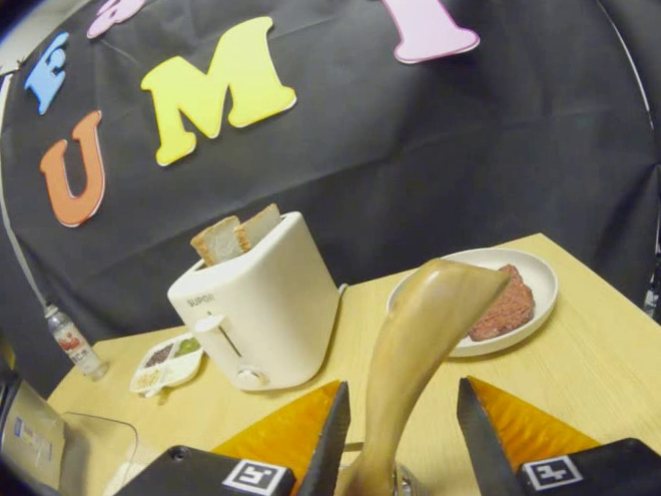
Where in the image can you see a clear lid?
[99, 453]

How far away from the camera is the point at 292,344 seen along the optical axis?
321 mm

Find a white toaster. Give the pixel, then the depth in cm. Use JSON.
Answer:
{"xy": [261, 314], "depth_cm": 30.3}

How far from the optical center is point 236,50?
22.41 inches

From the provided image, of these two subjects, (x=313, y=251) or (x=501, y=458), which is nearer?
(x=501, y=458)

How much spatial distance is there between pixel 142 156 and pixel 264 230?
0.513 metres

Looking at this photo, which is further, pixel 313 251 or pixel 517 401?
pixel 313 251

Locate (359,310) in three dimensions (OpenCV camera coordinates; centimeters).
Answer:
(3.9, 10.1, 45.2)

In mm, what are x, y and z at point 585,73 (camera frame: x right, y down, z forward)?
(496, -429, 412)

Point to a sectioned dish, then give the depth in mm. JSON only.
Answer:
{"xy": [165, 363], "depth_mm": 467}

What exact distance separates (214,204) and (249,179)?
0.106m

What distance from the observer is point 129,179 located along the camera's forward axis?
2.191ft

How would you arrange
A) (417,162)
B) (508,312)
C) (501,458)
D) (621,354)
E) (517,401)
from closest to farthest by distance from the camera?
1. (501,458)
2. (517,401)
3. (621,354)
4. (508,312)
5. (417,162)

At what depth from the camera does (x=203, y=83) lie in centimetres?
60.1

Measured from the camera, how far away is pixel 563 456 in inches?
2.06

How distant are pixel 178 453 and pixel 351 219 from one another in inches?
22.94

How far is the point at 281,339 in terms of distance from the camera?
1.032ft

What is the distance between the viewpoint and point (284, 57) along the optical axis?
556 mm

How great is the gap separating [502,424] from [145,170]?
82.1 cm

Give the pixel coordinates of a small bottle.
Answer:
[73, 343]

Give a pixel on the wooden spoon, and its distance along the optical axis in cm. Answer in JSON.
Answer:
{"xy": [411, 343], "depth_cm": 9.4}

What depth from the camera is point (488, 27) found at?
17.36 inches
